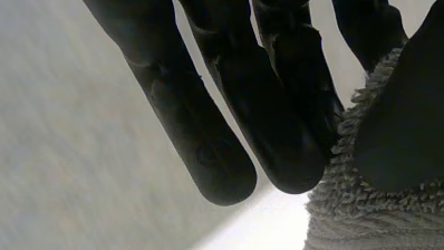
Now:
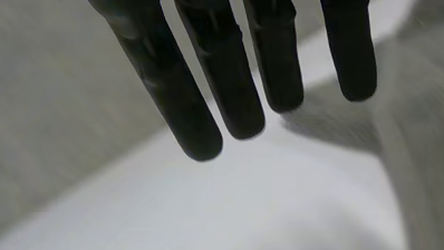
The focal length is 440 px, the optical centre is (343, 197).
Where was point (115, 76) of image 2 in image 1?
[122, 220]
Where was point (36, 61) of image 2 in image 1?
[45, 219]
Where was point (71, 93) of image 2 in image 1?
[81, 243]
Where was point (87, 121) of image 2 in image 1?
out of view
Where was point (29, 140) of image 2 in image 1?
out of view
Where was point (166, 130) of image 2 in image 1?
out of view
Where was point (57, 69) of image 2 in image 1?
[66, 223]
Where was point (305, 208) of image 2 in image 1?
out of view
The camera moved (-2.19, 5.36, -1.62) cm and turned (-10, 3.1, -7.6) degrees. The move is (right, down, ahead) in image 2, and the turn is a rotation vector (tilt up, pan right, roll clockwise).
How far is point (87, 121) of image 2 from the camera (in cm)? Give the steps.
Match in image 1: out of view, so can't triangulate
Estimated depth ≈ 62.2 cm
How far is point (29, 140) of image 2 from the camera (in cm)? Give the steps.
Match in image 1: out of view, so can't triangulate
Estimated depth ≈ 59.9 cm
